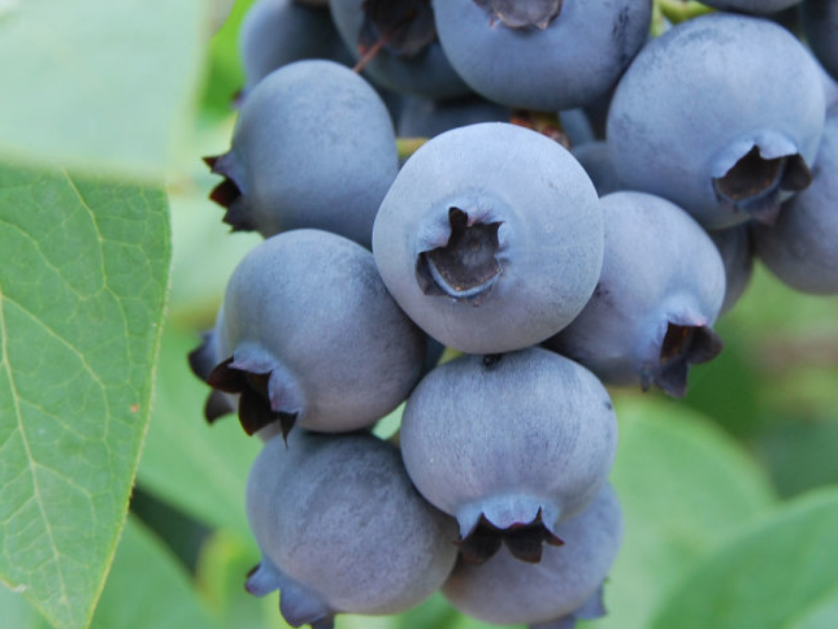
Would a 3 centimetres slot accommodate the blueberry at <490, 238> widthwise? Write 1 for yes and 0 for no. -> 1
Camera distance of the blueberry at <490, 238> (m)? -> About 0.127 metres
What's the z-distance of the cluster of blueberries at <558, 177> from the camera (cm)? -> About 12.9 centimetres
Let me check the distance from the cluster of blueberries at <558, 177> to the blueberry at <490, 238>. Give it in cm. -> About 0.6 centimetres
